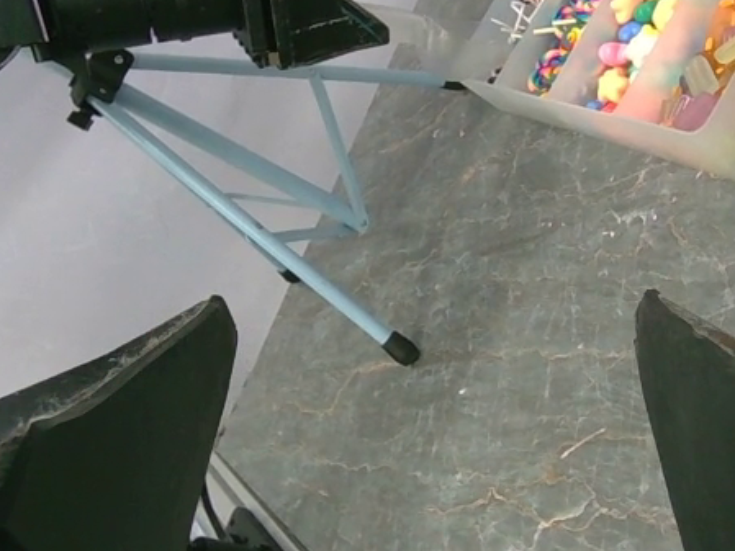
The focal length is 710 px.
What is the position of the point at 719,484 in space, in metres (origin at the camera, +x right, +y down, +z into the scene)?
(0.052, 0.031, 0.102)

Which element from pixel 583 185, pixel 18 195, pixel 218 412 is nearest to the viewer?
pixel 218 412

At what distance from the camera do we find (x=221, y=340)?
0.472ft

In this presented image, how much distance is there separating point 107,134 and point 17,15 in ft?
1.32

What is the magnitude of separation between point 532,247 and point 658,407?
37.3cm

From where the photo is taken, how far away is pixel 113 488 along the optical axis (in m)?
0.10

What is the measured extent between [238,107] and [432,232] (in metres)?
0.36

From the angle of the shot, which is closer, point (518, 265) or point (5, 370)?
point (518, 265)

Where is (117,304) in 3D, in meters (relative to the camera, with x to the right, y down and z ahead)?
(-0.276, 0.032, 0.824)

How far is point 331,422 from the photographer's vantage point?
627 mm

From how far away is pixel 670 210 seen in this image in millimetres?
401

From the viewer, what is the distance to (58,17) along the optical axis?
417 mm

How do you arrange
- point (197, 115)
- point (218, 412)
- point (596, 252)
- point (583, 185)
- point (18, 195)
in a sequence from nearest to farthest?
point (218, 412) → point (596, 252) → point (583, 185) → point (18, 195) → point (197, 115)

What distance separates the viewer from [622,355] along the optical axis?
1.281 ft

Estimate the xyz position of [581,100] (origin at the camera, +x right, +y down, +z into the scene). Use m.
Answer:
(0.147, -0.119, 0.464)

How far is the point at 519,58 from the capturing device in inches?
20.57

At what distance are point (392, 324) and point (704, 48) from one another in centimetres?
33.1

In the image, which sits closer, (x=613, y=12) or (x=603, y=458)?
(x=603, y=458)

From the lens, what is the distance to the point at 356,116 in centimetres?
89.2

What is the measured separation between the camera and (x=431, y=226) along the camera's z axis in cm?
61.9

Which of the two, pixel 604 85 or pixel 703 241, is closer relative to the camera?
pixel 703 241

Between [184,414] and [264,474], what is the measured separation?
593mm

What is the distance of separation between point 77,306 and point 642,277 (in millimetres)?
624
